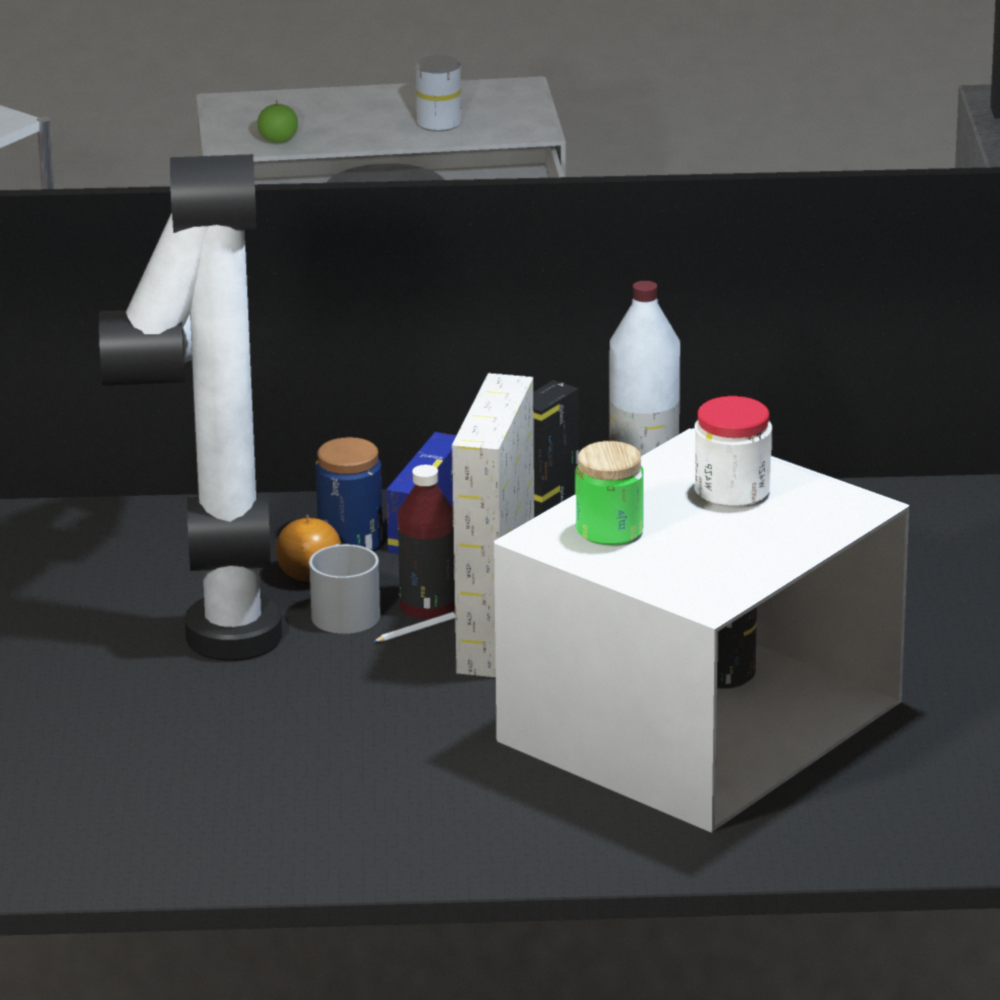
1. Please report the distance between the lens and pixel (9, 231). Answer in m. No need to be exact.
5.5 m
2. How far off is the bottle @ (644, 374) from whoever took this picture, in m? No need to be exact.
5.1 m
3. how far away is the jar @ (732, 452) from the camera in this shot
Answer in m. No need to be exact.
4.7 m
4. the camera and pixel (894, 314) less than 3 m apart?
no
